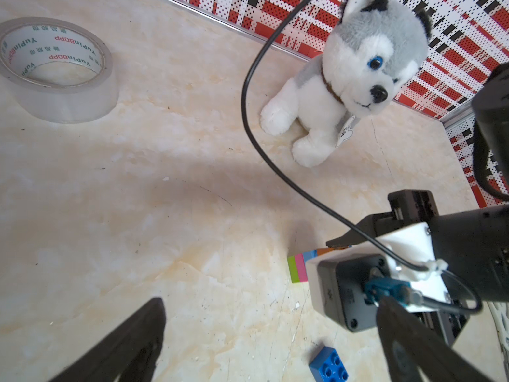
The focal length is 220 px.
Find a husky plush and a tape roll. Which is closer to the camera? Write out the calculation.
Husky plush: at (345, 85), depth ≈ 26.4 cm
Tape roll: at (26, 43), depth ≈ 23.0 cm
Depths: 23.0 < 26.4
Closer: tape roll
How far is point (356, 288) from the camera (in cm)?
11.4
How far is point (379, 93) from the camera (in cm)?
24.8
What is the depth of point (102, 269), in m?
0.212
